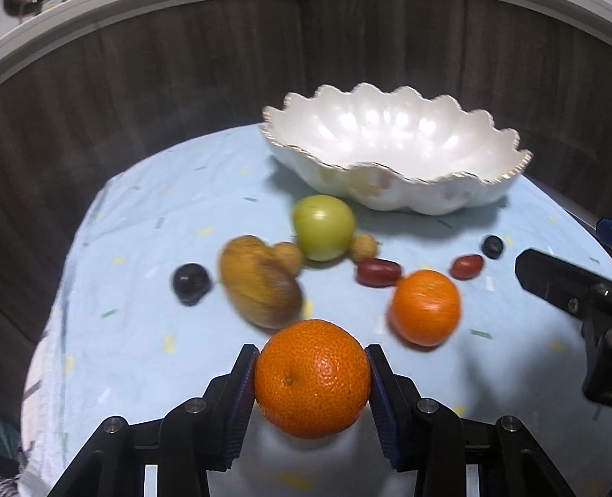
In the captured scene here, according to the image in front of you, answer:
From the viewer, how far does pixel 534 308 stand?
0.540 feet

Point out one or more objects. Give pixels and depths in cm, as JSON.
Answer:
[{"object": "scalloped white bowl", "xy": [408, 184], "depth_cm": 18.8}]

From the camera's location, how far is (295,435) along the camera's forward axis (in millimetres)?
90

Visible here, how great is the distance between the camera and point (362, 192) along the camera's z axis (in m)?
0.208

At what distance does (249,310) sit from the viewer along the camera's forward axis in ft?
0.530

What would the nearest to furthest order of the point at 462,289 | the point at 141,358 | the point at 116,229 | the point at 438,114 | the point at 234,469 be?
the point at 234,469, the point at 141,358, the point at 462,289, the point at 116,229, the point at 438,114

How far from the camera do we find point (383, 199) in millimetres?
208

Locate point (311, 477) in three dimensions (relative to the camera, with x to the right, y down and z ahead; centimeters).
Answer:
(0.2, 11.1, 10.8)

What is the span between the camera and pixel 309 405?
85 millimetres

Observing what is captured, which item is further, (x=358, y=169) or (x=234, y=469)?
(x=358, y=169)

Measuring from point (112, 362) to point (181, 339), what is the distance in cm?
5.9

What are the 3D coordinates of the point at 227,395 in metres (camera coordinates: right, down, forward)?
(-0.025, 0.045, 0.078)

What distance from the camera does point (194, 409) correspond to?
2.70 inches

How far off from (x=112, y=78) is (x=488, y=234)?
0.572 meters

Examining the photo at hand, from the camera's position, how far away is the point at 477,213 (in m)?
0.248

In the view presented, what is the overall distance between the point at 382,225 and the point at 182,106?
45.4cm

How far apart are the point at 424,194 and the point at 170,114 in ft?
1.578
